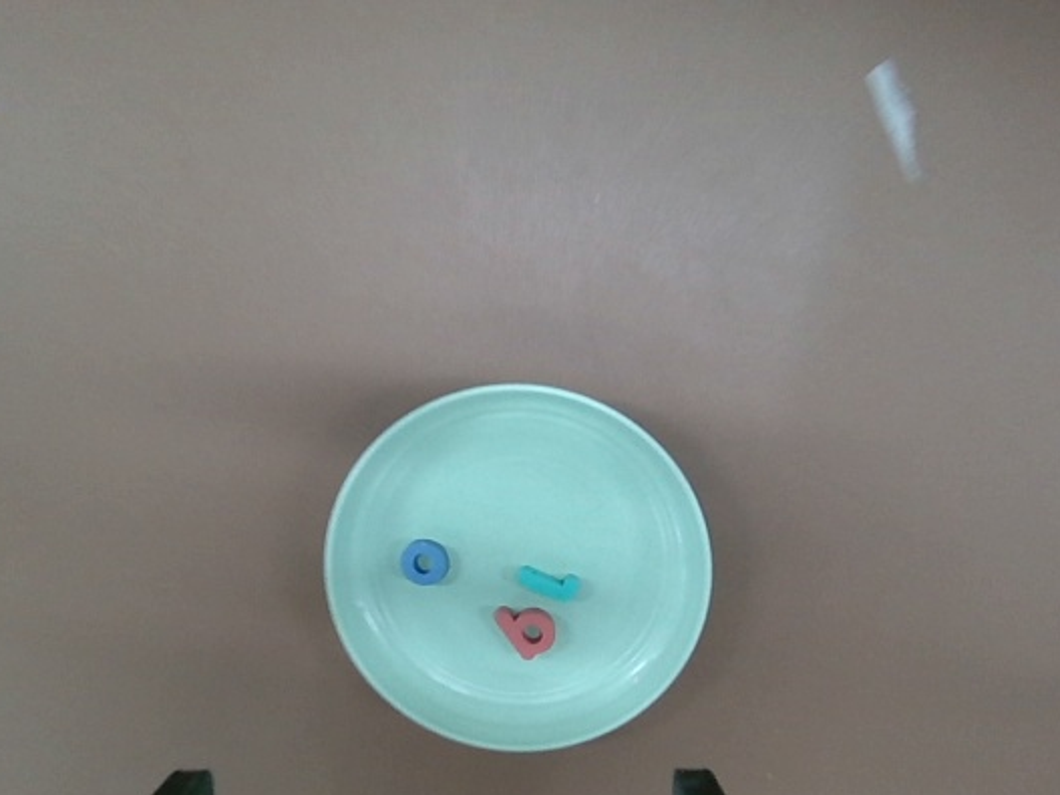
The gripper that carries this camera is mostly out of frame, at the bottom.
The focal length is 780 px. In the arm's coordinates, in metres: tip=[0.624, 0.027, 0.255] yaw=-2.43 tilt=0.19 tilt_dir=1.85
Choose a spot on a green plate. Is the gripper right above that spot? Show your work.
Green plate: pixel (540, 478)
Where the gripper would land: (513, 485)
Gap right in the picture ≈ 0.014 m
Gap up in the picture ≈ 0.004 m
Picture right, in the arm's axes = (cos(yaw), sin(yaw)) = (cos(-2.43), sin(-2.43)) = (-0.757, -0.653)
Picture up, in the arm's axes = (-sin(yaw), cos(yaw)) = (0.653, -0.757)
Move = gap right · picture right + gap up · picture up = 0.014 · (-0.757, -0.653) + 0.004 · (0.653, -0.757) = (-0.008, -0.012) m
New position = tip + move = (0.624, 0.027) + (-0.008, -0.012) = (0.616, 0.015) m
Length of the move = √((-0.008)² + (-0.012)²) = 0.014 m
Lined up (within 0.02 m)? 0.014 < 0.02, so yes
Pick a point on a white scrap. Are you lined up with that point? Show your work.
White scrap: pixel (888, 91)
Where the gripper would land: (513, 485)
Gap right in the picture ≈ 0.178 m
Gap up in the picture ≈ 0.186 m
Picture right, in the arm's axes = (cos(yaw), sin(yaw)) = (cos(-2.43), sin(-2.43)) = (-0.757, -0.653)
Picture up, in the arm's axes = (-sin(yaw), cos(yaw)) = (0.653, -0.757)
Move = gap right · picture right + gap up · picture up = 0.178 · (-0.757, -0.653) + 0.186 · (0.653, -0.757) = (-0.013, -0.257) m
New position = tip + move = (0.624, 0.027) + (-0.013, -0.257) = (0.611, -0.230) m
Length of the move = √((-0.013)² + (-0.257)²) = 0.257 m
Lined up (within 0.02 m)? 0.257 ≥ 0.02, so no
